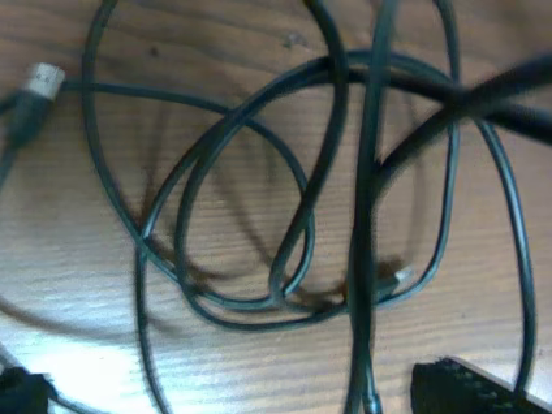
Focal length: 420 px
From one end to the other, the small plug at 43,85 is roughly 3.7cm.
